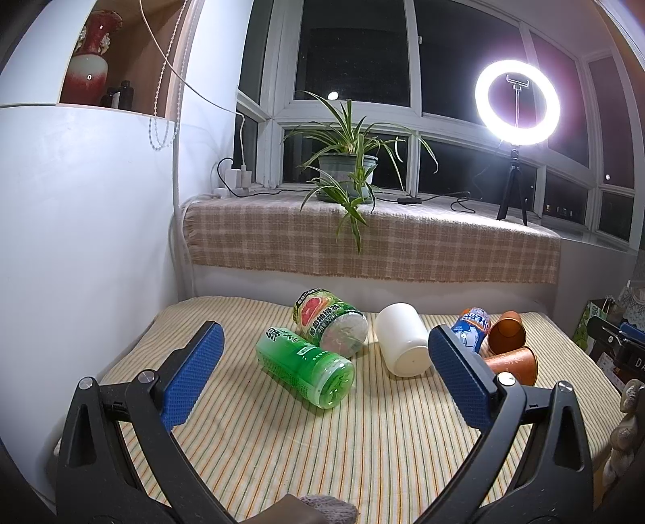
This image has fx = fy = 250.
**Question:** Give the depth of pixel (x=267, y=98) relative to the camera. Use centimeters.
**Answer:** 102.7 cm

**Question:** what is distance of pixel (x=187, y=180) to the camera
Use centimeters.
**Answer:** 50.5 cm

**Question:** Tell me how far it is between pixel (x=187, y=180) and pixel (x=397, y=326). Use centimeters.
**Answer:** 53.8 cm

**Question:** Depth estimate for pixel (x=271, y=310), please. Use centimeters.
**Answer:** 47.2 cm

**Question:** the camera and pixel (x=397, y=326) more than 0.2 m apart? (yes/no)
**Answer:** Yes

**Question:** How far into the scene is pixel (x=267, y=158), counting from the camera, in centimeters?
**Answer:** 113.0 cm

